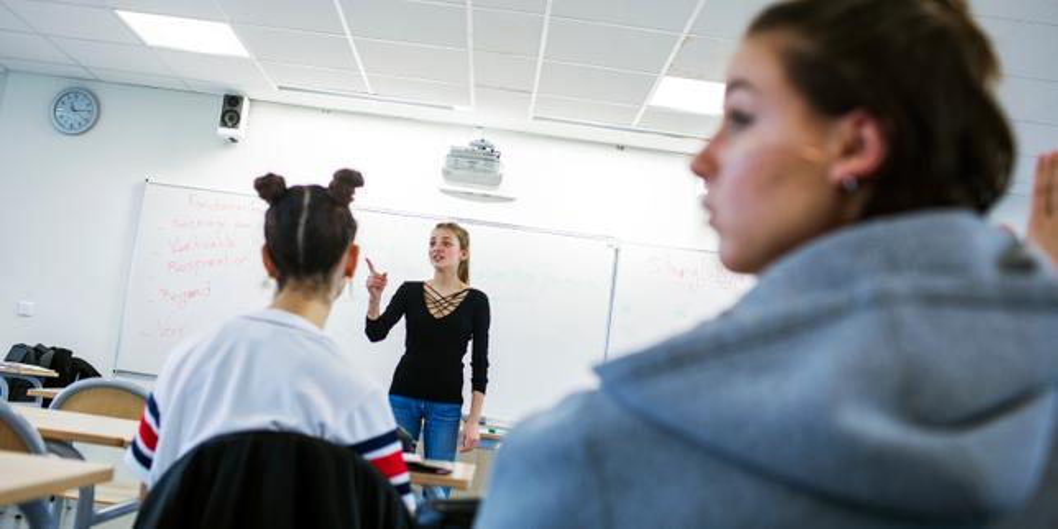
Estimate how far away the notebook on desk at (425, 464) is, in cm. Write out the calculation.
Edges: (404, 459), (452, 472)
Actual size ≈ 11.4 cm
Size in the image = √((452 - 404)² + (472 - 459)²) = 50 px
Focal length ≈ 790 px
Depth = focal length · actual size / size in the image = 790 · 11.4 / 50 = 180.1 cm
